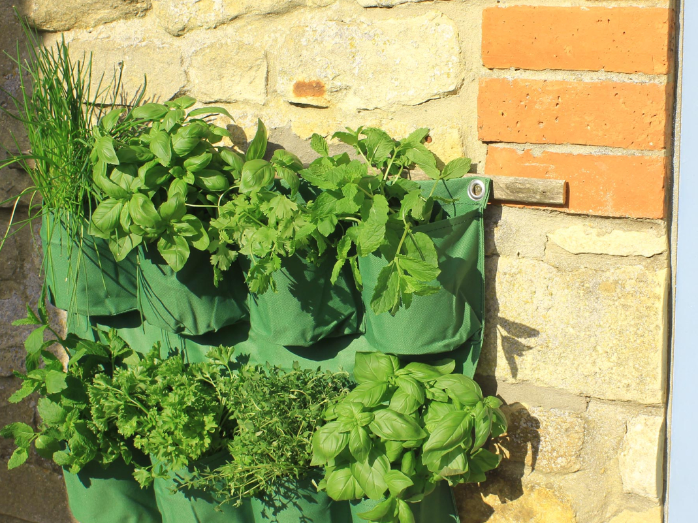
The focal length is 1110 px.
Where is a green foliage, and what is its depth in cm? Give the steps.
Position in the image: (404, 436)
Opposite edges: (321, 482), (491, 396)
Apparent size = √((491 − 321)² + (482 − 396)²) = 191 px
Actual size ≈ 21.4 cm
Depth = focal length × actual size / apparent size = 1110 × 21.4 / 191 = 124.4 cm
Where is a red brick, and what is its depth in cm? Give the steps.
Position in the image: (576, 38)
Opposite edges: (482, 36), (667, 42)
Apparent size = √((667 − 482)² + (42 − 36)²) = 185 px
Actual size ≈ 20.4 cm
Depth = focal length × actual size / apparent size = 1110 × 20.4 / 185 = 122.4 cm
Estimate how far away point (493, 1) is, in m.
1.259
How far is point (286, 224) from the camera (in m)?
1.221
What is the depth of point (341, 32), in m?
1.332
